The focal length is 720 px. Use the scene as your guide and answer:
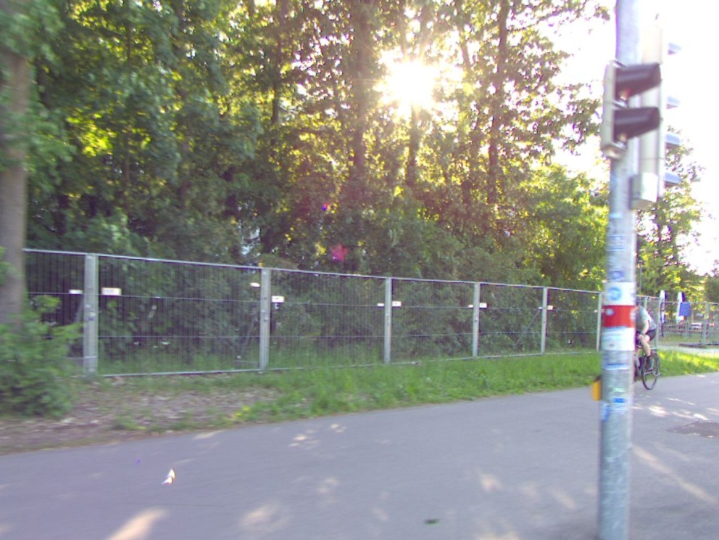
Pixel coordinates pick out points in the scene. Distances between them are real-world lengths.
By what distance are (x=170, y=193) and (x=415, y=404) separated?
832cm

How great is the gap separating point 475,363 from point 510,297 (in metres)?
6.08

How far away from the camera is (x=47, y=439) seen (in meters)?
6.37

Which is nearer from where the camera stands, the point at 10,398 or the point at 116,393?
the point at 10,398

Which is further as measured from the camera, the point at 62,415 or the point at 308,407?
the point at 308,407

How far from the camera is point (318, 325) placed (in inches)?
579

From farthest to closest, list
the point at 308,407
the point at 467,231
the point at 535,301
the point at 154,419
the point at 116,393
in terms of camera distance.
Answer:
the point at 535,301 → the point at 467,231 → the point at 308,407 → the point at 116,393 → the point at 154,419

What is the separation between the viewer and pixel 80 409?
301 inches

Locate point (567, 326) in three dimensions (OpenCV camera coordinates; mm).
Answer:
(7323, 2037, 27711)

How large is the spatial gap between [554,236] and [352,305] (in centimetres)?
859

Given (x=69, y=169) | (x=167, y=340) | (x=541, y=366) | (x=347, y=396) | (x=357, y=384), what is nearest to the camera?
(x=347, y=396)

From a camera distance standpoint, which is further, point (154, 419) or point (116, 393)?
point (116, 393)

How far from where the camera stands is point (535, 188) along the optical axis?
2671 cm

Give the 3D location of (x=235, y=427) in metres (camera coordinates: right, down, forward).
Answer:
(-1.35, 1.67, 7.76)

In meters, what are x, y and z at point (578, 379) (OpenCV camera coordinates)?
(4.15, 2.07, 14.84)

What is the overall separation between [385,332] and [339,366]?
2.43 meters

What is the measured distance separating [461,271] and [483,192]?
144 inches

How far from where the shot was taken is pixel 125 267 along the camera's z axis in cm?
1137

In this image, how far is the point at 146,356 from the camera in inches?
479

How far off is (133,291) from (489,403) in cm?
562

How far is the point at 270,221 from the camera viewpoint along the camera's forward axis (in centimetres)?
1763

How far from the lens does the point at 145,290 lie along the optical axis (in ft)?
38.1

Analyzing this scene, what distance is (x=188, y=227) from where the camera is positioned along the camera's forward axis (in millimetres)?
13959
